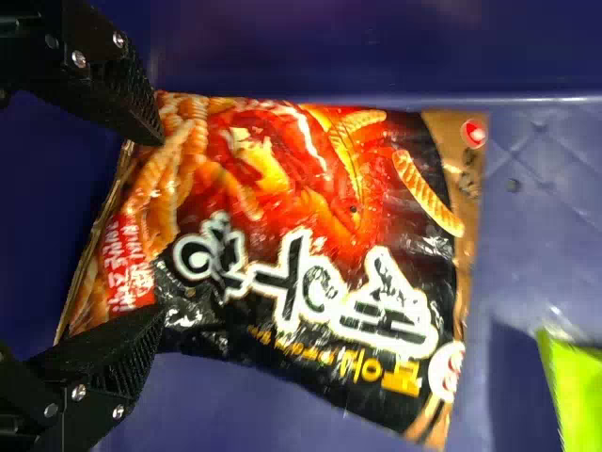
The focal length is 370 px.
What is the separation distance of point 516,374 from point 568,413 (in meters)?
0.032

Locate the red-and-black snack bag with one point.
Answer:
(310,245)

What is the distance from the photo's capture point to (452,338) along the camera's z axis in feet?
0.567

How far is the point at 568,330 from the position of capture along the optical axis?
19.4 centimetres

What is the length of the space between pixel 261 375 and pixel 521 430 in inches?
5.52

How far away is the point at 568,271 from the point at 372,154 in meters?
0.125

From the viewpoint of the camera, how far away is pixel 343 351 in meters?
0.173

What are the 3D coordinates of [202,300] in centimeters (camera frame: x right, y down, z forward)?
(-4.9, 3.7, 17.7)

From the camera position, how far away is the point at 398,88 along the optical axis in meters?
0.221

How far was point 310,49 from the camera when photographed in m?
0.194

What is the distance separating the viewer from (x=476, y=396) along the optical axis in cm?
19.5

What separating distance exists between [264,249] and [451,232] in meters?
0.093

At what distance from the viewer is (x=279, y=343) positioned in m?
0.173

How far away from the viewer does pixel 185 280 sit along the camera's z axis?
17.7 cm

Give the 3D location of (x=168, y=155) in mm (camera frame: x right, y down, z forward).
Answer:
(-67, -34, 182)
